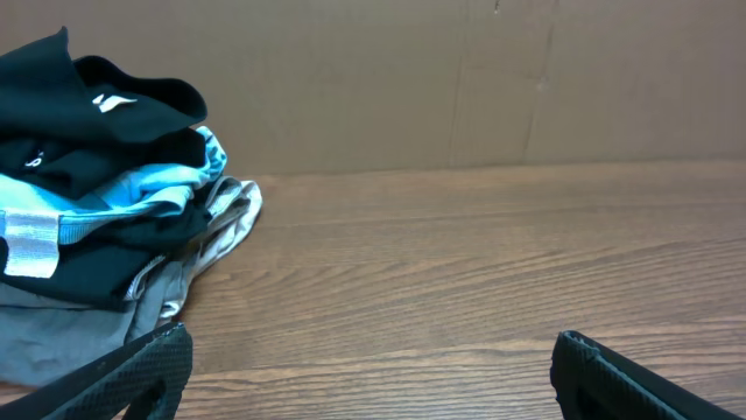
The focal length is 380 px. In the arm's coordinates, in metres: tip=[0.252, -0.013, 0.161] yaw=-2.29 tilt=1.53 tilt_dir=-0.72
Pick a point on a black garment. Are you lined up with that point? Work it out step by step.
Black garment: at (89, 145)
Where the gripper would land if lowered straight down: below the picture
Error right in the picture ≈ -0.196 m
Error up in the picture ≈ 0.181 m
Picture right, in the arm's axes = (cos(yaw), sin(yaw)) = (cos(-2.29), sin(-2.29)) = (-0.659, -0.752)
Picture up, in the arm's axes = (-sin(yaw), cos(yaw)) = (0.752, -0.659)
Move = error right · picture right + error up · picture up = -0.196 · (-0.659, -0.752) + 0.181 · (0.752, -0.659) = (0.265, 0.028) m
Goal = tip + move = (0.252, -0.013) + (0.265, 0.028) = (0.517, 0.015) m
Length of the move = √(0.265² + 0.028²) = 0.266 m
Lined up (within 0.02 m)? 0.266 ≥ 0.02, so no
